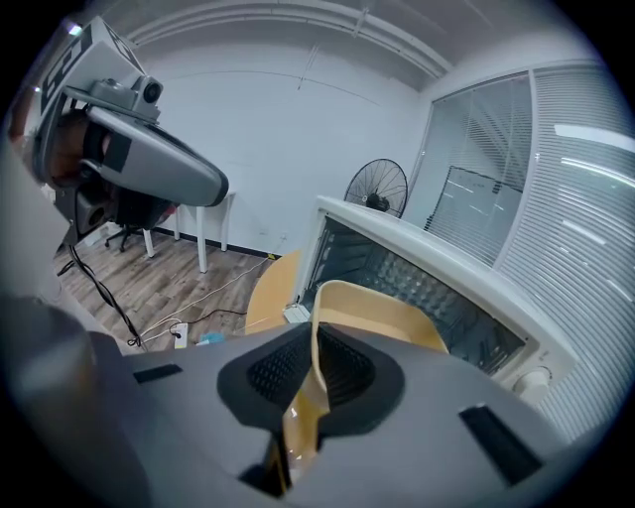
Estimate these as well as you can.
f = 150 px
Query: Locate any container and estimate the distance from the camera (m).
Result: (393, 315), 0.17 meters
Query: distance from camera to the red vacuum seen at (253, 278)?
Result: I don't see any red vacuum in this image.
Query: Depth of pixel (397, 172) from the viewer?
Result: Somewhere near 1.15 meters.
